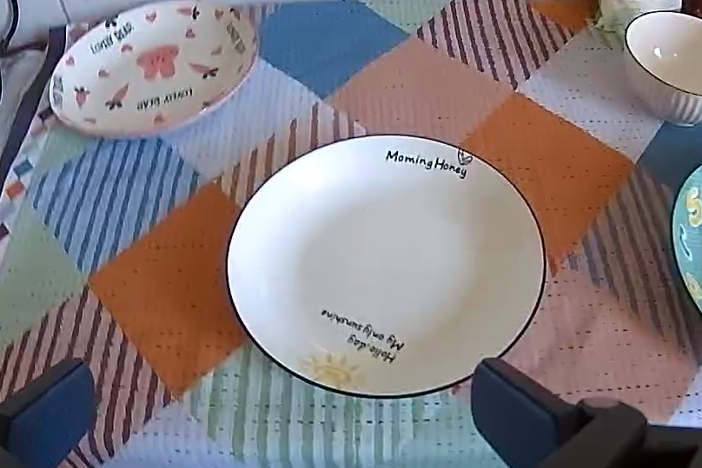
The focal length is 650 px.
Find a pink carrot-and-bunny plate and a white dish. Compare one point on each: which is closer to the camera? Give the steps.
Pink carrot-and-bunny plate: at (149, 69), depth ≈ 61.3 cm
White dish: at (387, 264), depth ≈ 42.1 cm
Comparison: 42.1 < 61.3
Closer to the camera: white dish
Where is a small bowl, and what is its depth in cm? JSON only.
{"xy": [685, 69], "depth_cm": 47.5}
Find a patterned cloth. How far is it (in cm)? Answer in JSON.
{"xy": [102, 248], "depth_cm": 48.5}
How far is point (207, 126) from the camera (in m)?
0.55
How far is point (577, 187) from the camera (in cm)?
45.1
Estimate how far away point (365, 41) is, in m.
0.59
